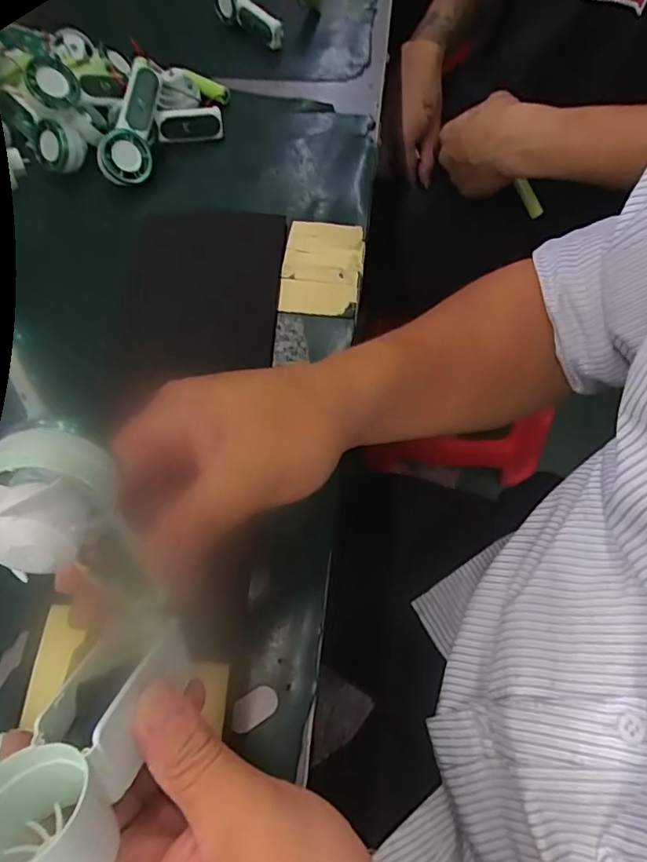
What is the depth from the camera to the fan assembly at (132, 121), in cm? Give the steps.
Edge pixels: (135, 57), (122, 185)
Actual size across the view ~ 10.4 cm
Apparent size = sqrt((135 - 122)**2 + (185 - 57)**2) = 129 px
Focal length ~ 550 px
Depth = focal length * actual size / apparent size = 550 * 10.4 / 129 = 44.3 cm
